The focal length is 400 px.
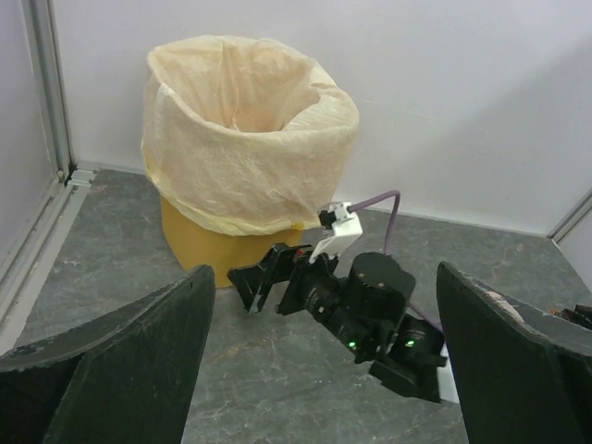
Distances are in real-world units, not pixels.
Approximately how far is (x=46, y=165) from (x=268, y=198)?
488 millimetres

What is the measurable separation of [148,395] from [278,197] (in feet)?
1.43

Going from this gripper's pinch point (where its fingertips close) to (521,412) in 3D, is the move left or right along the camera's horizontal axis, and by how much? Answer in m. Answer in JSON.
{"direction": "right", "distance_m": 0.037}

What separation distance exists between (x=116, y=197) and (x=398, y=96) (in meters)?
0.55

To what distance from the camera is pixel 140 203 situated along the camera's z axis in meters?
0.75

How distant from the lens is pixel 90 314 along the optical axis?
1.876ft

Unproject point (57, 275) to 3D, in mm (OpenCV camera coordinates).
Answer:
(-343, 77, 605)

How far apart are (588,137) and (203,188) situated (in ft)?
2.79

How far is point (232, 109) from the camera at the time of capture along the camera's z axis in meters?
0.67

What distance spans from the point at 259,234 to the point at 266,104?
0.799 ft

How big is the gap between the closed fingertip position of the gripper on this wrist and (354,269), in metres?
0.26

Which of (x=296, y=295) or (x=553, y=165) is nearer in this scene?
(x=296, y=295)

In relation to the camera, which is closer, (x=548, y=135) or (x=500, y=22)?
(x=500, y=22)

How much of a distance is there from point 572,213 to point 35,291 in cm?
116.7

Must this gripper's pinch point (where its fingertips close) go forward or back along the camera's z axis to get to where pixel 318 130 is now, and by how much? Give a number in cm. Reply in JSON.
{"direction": "forward", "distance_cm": 32.6}

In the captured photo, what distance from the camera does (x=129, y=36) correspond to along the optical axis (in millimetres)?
660

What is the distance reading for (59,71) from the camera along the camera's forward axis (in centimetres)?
69.1

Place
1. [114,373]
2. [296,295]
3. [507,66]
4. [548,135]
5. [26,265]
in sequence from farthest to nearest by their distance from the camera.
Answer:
1. [548,135]
2. [507,66]
3. [26,265]
4. [296,295]
5. [114,373]

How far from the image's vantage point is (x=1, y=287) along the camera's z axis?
1.970 feet

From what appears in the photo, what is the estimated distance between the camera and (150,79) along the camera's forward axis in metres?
0.50

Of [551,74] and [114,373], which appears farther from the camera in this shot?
[551,74]

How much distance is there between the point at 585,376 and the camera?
5.9cm

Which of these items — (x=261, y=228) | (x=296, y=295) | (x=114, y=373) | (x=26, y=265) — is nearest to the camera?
(x=114, y=373)

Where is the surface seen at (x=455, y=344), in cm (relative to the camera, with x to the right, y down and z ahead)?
(5.0, 3.9, 12.2)

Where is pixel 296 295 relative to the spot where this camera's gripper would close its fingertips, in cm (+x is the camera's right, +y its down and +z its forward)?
(-0.9, 7.1, 34.5)

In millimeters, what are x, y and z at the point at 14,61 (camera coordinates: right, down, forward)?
(-397, -228, 597)

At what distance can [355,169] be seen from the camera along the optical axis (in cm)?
86.3
